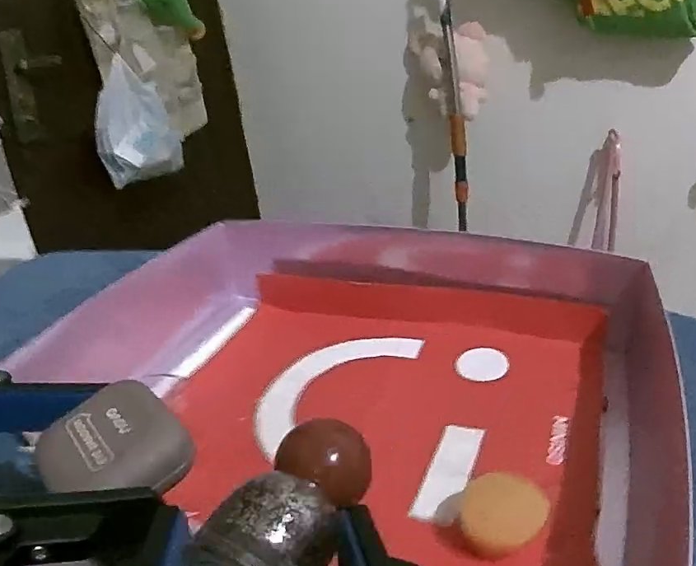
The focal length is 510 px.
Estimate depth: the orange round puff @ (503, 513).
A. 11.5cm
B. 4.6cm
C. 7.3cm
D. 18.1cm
D

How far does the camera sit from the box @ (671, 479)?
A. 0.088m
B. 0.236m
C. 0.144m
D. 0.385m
C

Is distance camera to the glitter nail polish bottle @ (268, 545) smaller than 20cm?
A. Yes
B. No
A

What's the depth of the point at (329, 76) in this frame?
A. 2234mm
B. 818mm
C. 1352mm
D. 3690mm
C

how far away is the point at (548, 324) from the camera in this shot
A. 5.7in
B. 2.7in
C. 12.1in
C

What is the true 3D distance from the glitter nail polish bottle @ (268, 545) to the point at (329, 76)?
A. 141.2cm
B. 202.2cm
A

